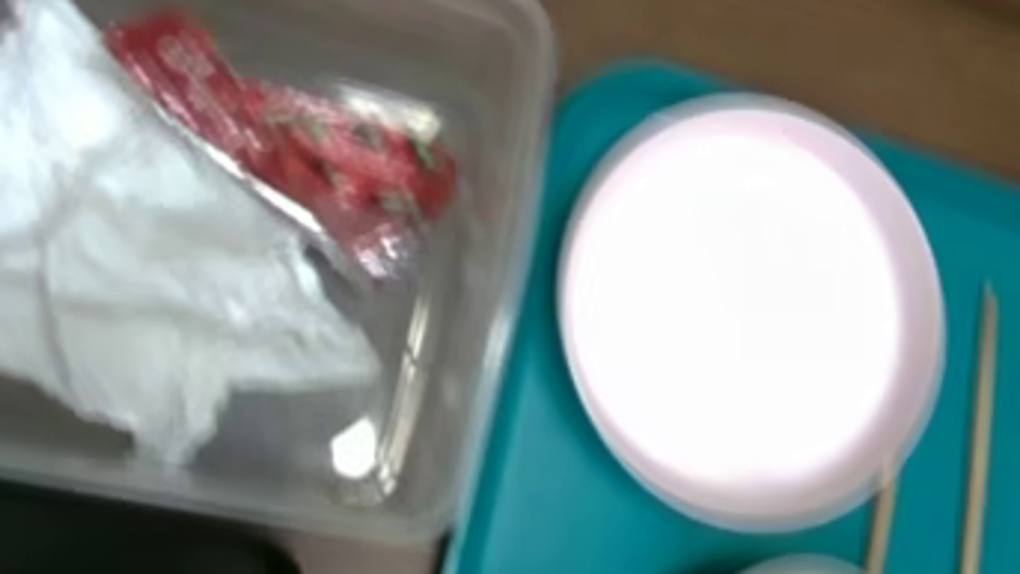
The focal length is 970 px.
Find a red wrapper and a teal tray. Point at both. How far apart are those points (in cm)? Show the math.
Red wrapper: at (367, 171), depth ≈ 37.5 cm
Teal tray: at (578, 557), depth ≈ 41.8 cm
Difference in the image plane ≈ 17.9 cm
Depth difference = 41.8 - 37.5 = 4.3 cm
Distance = sqrt(difference in the image plane^2 + depth difference^2) = sqrt(17.9^2 + 4.3^2) = 18.4 cm
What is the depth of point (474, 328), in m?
0.315
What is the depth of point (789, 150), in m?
0.435
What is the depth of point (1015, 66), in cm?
50.0
